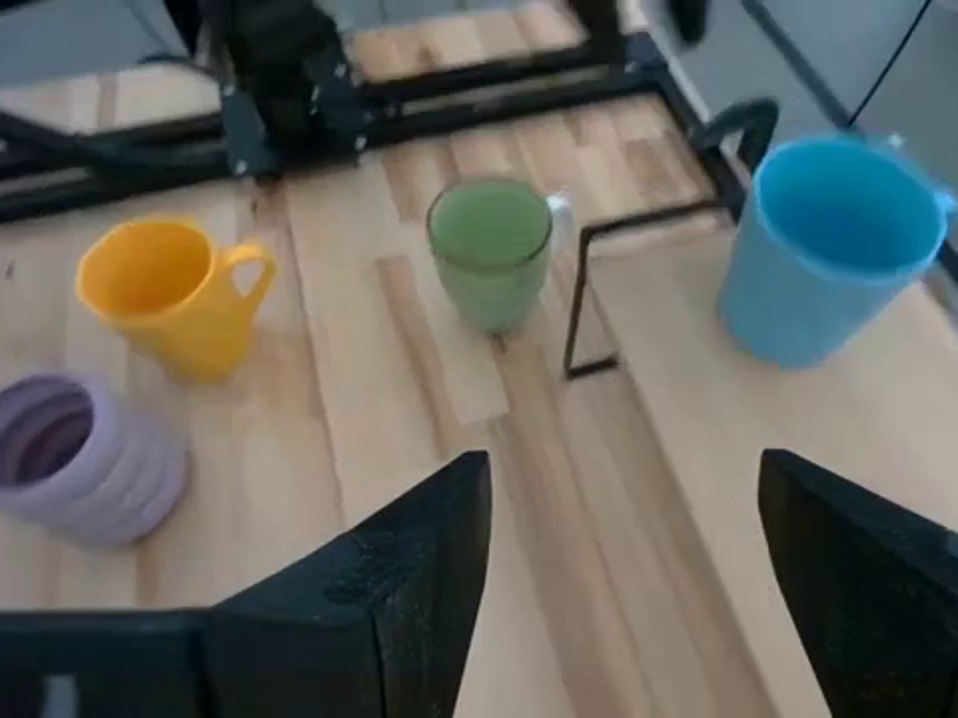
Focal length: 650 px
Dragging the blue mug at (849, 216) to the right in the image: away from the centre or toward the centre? Away from the centre.
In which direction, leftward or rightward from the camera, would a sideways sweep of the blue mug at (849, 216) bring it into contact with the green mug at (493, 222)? Leftward.
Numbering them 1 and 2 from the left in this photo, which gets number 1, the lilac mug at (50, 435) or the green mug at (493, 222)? The lilac mug.
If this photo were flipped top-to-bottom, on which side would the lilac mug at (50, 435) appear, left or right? Left.
